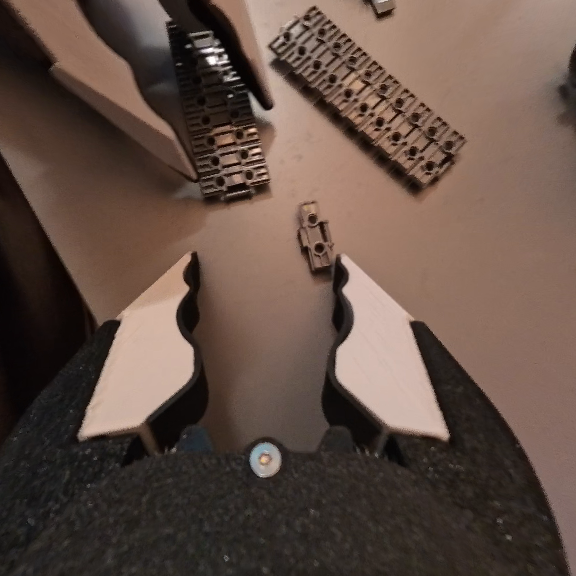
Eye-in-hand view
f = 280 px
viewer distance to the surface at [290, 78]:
16.3 centimetres.
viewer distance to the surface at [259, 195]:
15.7 centimetres.
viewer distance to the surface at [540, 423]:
15.6 centimetres.
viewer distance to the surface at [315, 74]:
15.6 centimetres.
